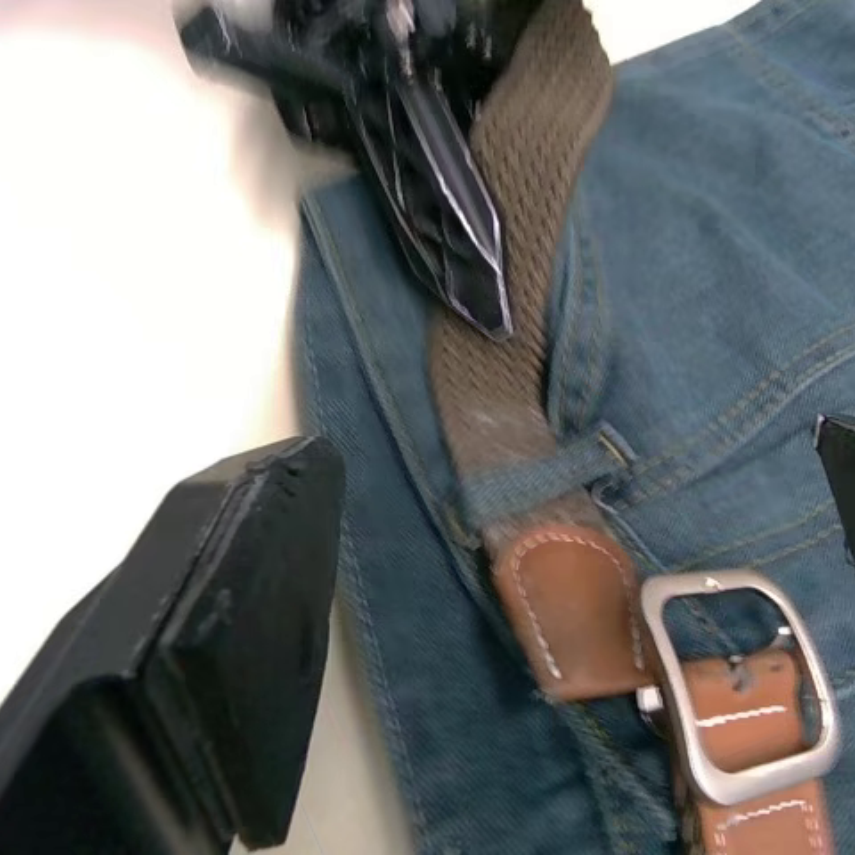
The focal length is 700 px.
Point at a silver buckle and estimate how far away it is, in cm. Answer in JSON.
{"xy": [727, 788], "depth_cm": 11.7}
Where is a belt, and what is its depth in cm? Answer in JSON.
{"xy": [588, 627], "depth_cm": 13.1}
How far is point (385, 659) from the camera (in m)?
0.142
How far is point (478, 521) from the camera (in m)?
0.147
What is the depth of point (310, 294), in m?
0.186
